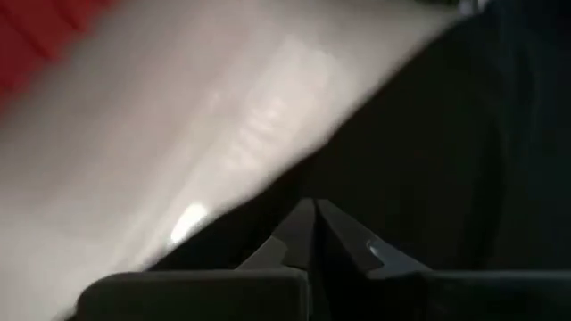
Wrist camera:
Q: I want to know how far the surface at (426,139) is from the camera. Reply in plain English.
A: 287 millimeters.
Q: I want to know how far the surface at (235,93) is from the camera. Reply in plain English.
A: 273 millimeters.
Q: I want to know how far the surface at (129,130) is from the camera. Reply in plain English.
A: 243 millimeters.
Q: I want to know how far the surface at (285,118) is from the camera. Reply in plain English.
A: 273 millimeters.
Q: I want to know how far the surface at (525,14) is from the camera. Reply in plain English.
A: 382 millimeters.
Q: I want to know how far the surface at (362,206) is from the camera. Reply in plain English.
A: 253 millimeters.
